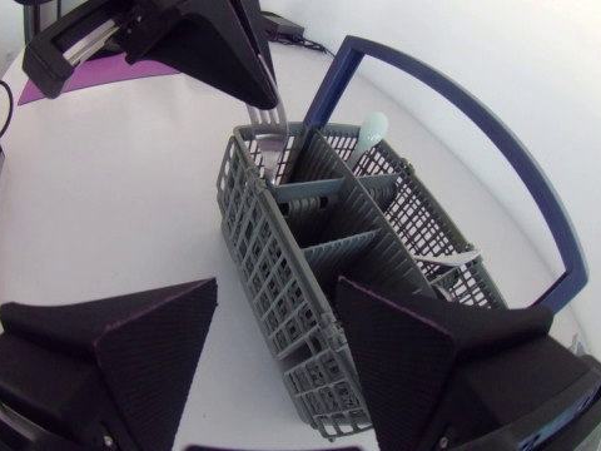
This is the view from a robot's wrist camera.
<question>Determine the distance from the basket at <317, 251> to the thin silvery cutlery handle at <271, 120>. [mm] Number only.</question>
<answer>84</answer>
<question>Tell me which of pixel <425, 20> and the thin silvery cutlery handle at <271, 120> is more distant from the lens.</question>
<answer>pixel <425, 20></answer>
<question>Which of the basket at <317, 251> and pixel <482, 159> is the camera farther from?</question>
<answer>pixel <482, 159></answer>
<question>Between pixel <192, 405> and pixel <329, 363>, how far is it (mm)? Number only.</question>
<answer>119</answer>
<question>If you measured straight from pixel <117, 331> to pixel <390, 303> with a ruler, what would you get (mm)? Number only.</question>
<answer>67</answer>
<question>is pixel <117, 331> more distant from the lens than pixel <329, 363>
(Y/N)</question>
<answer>N</answer>
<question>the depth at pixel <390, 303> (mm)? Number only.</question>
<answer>74</answer>
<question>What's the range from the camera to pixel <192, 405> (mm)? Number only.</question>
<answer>175</answer>
